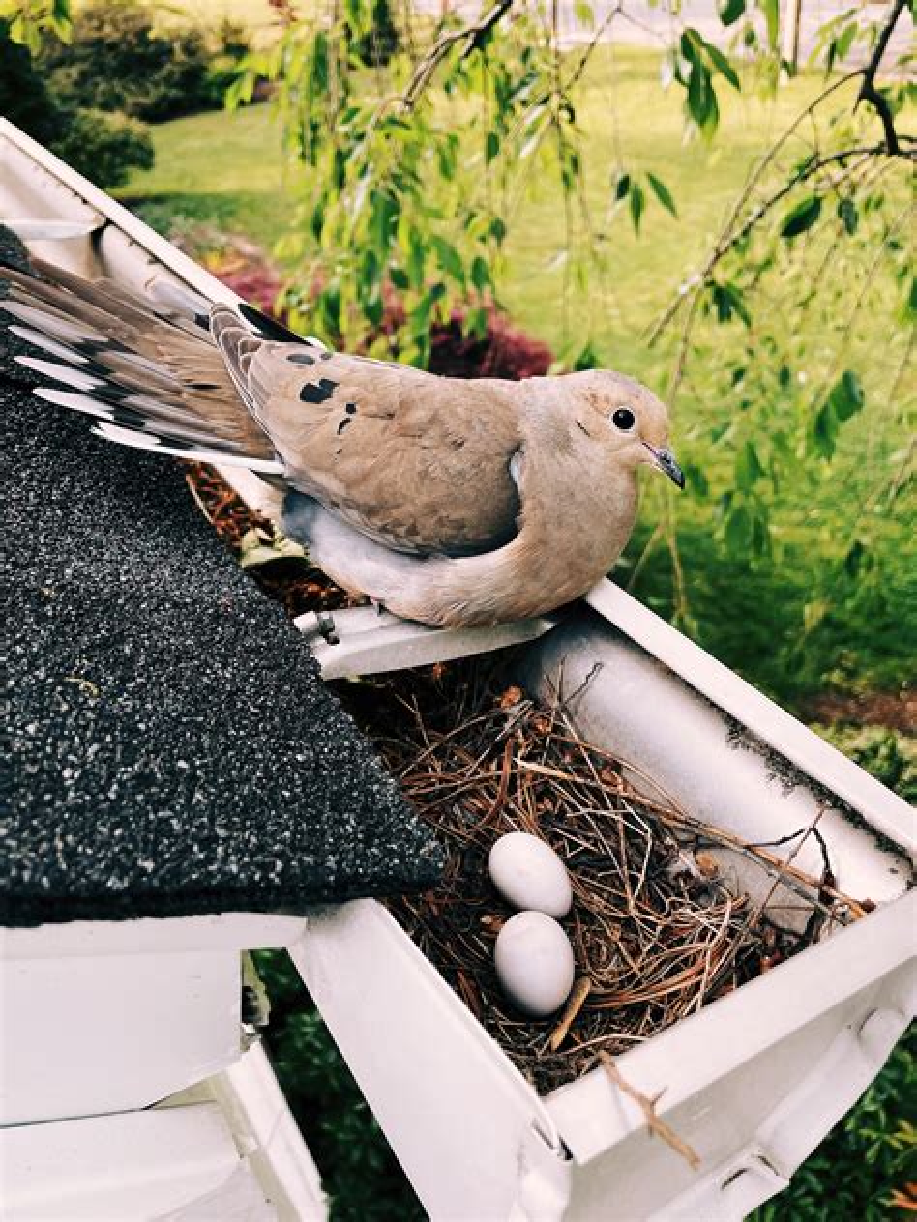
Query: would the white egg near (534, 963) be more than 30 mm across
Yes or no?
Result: no
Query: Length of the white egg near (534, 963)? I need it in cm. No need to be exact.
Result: Estimated 3 cm.
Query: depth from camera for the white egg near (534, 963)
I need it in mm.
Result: About 474 mm from the camera.
